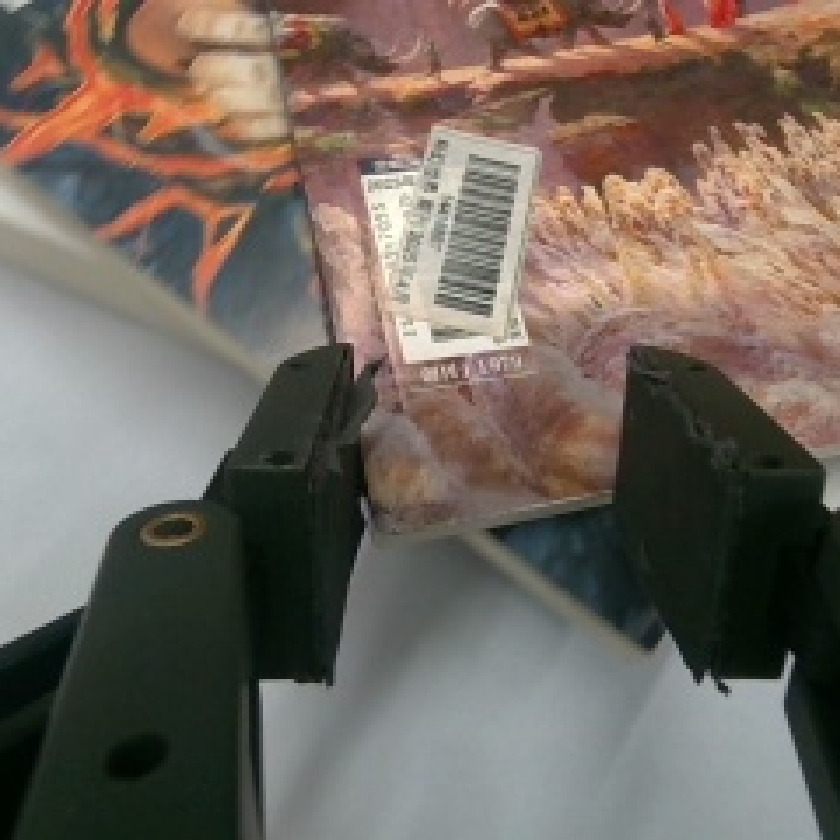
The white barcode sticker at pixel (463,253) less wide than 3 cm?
yes

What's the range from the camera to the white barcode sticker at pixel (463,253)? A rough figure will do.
12 cm

